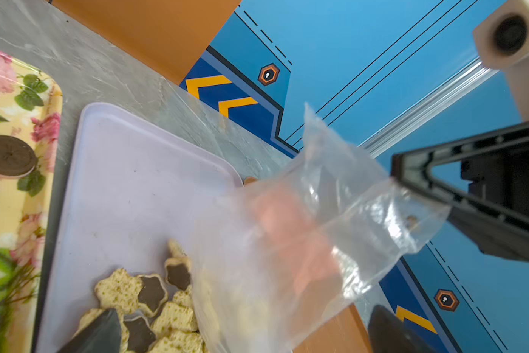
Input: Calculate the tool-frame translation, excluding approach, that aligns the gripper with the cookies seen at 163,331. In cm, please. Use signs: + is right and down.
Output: -5.9, 8.6
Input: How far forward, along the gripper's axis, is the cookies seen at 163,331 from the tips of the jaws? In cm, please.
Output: 5.2
